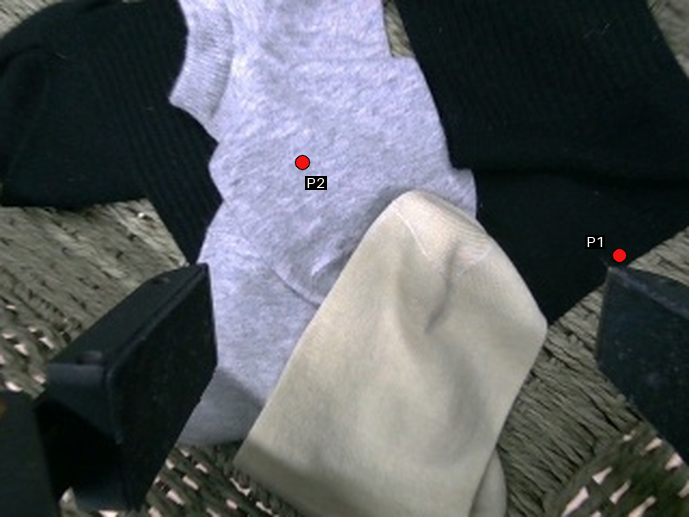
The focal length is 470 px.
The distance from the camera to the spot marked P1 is 15.2 centimeters.
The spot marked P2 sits 14.6 centimeters from the camera.
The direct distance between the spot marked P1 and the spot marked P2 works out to 10.9 centimeters.
